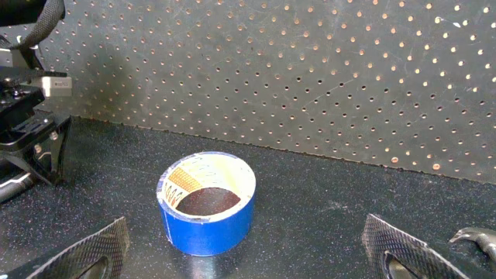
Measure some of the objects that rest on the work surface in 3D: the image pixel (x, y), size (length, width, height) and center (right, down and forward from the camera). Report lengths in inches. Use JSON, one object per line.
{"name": "blue tape roll", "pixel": [195, 235], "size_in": [3.4, 3.3, 1.9], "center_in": [-1.5, 2.4, 9.6]}

